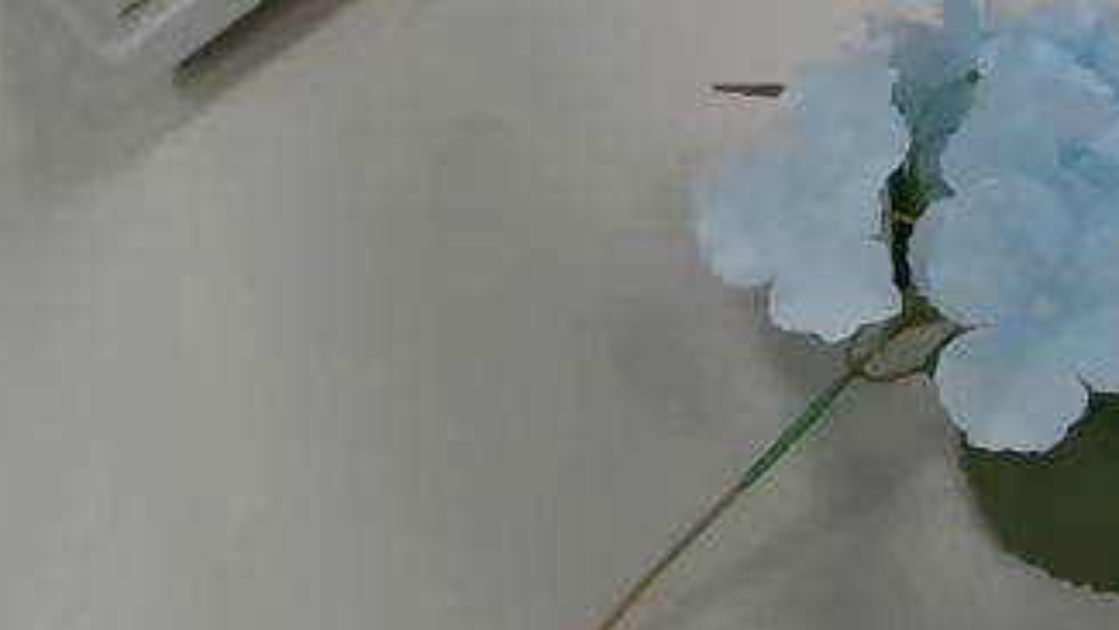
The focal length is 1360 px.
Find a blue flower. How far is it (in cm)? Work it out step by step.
Location: (810, 208)
Edge pixels: (795, 327), (806, 69)
Size in pixels = sqrt((806 - 795)^2 + (327 - 69)^2) = 258 px
Real size: about 6.4 cm
Depth = focal length * real size / size in pixels = 1360 * 6.4 / 258 = 33.7 cm
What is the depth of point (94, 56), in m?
0.65
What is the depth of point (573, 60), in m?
0.55
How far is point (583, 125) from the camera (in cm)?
52.4
